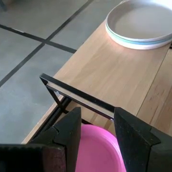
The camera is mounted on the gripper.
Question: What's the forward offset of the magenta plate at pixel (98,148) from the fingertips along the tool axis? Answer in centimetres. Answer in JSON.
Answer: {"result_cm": 21.4}

